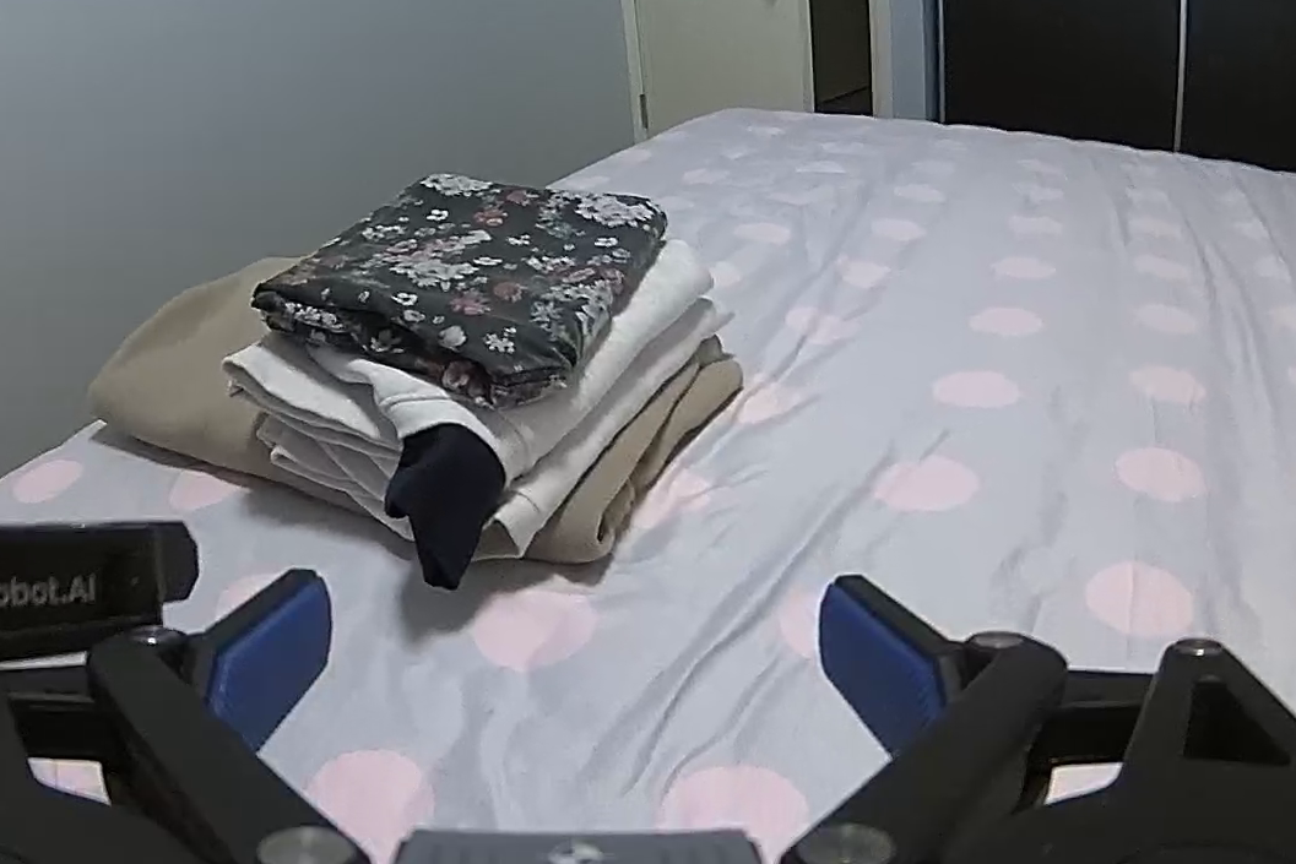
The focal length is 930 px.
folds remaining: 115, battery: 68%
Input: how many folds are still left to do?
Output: 115 folds
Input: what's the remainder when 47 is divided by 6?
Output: The remainder is 5, since 6 times 7 is 42.
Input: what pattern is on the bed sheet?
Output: It has pale pink polka dots on a light grey-white background.
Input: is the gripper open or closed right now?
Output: The gripper is open, with its two blue-padded jaws spread apart.
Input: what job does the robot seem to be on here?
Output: It looks like a laundry job, folding or stacking clothes on a bed.
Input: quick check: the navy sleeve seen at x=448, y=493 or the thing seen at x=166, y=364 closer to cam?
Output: The navy sleeve
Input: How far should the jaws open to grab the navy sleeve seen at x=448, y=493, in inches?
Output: 2.2 in
